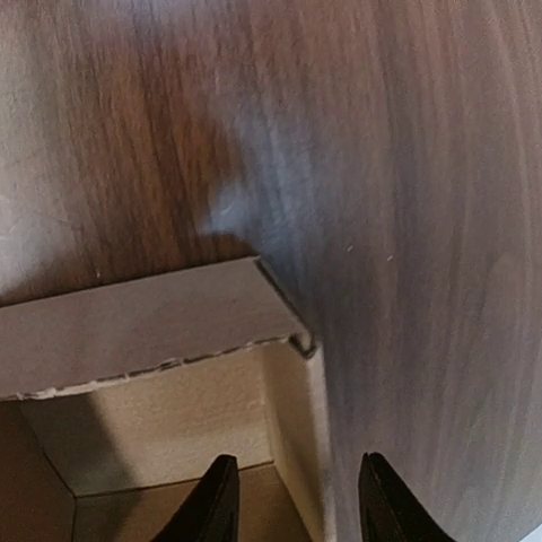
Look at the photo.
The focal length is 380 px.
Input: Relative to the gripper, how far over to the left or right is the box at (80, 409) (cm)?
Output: 8.7 cm to the left
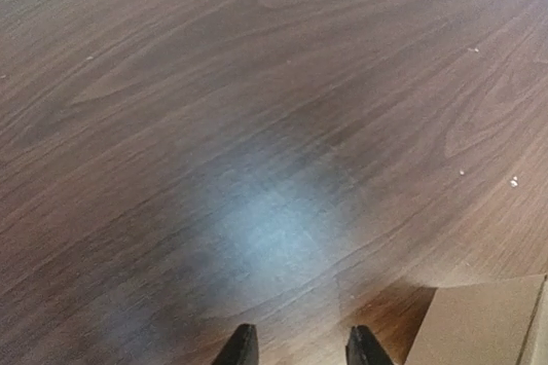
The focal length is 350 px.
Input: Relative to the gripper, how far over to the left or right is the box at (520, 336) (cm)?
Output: 9.6 cm to the right
